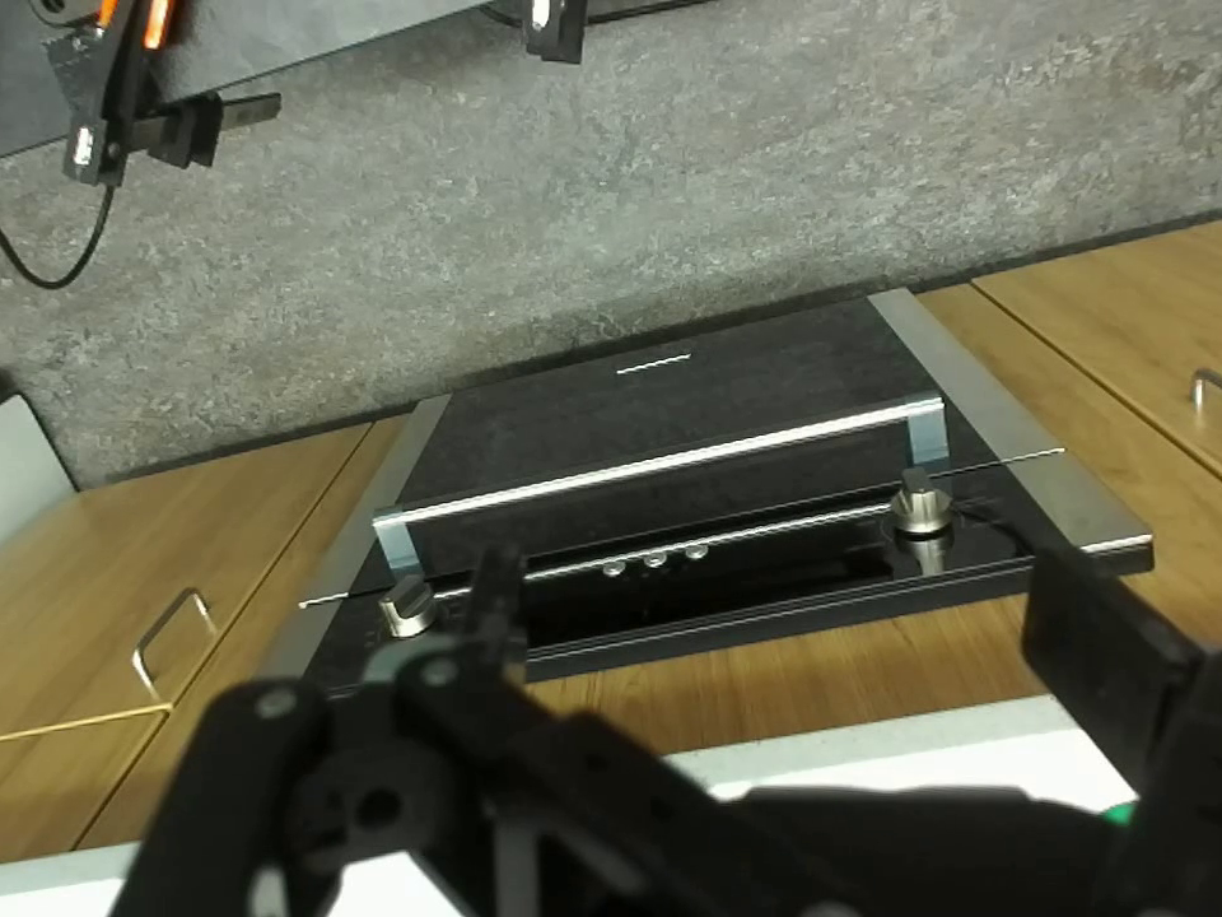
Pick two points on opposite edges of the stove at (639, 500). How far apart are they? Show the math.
Actual size: about 59.3 cm
Edge pixels: (324, 559), (1040, 426)
Apparent size = sqrt((1040 - 324)^2 + (559 - 426)^2) = 728 px
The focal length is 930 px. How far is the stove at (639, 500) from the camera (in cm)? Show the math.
Depth = focal length * actual size / apparent size = 930 * 59.3 / 728 = 75.8 cm
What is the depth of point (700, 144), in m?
1.16
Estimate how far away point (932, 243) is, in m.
1.17
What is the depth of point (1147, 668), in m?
0.13
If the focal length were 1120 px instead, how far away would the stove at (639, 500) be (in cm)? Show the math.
Depth = focal length * actual size / apparent size = 1120 * 59.3 / 728 = 91.2 cm
